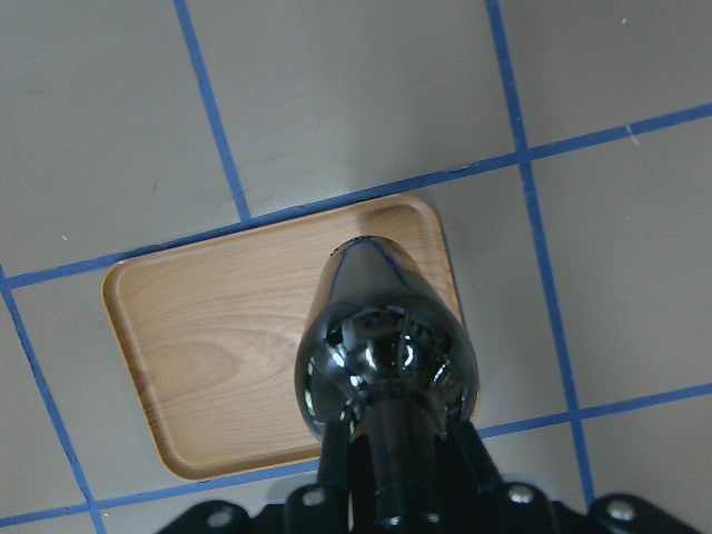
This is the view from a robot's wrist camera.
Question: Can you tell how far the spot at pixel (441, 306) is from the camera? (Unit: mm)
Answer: 214

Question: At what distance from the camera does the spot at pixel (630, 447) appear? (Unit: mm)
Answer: 476

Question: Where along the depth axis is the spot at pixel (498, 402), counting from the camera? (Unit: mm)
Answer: 475

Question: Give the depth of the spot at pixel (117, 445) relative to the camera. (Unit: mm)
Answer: 509

